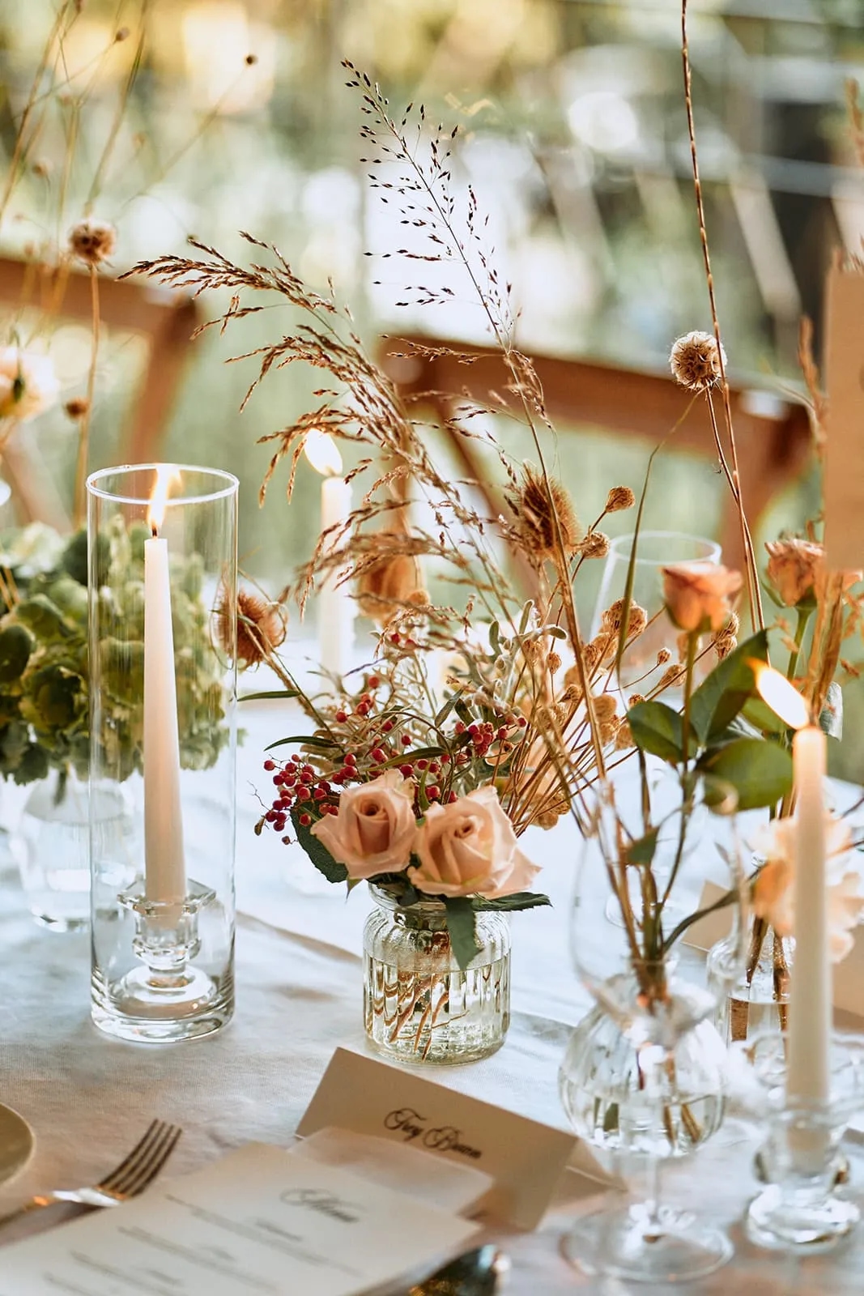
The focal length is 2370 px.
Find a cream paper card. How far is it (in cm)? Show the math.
Location: (453, 1131)
Endpoints: (323, 1080), (610, 1183)
Apparent size = sqrt((610 - 323)**2 + (1183 - 1080)**2) = 305 px
Physical size ~ 13.3 cm
Distance = focal length * physical size / apparent size = 2370 * 13.3 / 305 = 103.3 cm
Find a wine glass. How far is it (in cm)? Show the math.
Location: (645, 1053)
Endpoints: (637, 807), (649, 1278)
Apparent size = sqrt((649 - 637)**2 + (1278 - 807)**2) = 471 px
Physical size ~ 19.6 cm
Distance = focal length * physical size / apparent size = 2370 * 19.6 / 471 = 98.6 cm
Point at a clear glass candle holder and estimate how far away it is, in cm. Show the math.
Location: (164, 748)
Endpoints: (164, 464), (164, 1040)
Apparent size = 1040 - 464 = 576 px
Physical size ~ 28.1 cm
Distance = focal length * physical size / apparent size = 2370 * 28.1 / 576 = 115.6 cm
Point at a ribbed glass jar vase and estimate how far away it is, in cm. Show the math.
Location: (433, 984)
Endpoints: (369, 888), (483, 1056)
Apparent size = sqrt((483 - 369)**2 + (1056 - 888)**2) = 203 px
Physical size ~ 9.8 cm
Distance = focal length * physical size / apparent size = 2370 * 9.8 / 203 = 114.4 cm
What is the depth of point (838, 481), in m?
1.075
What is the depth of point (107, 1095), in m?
1.111
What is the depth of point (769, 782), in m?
1.005
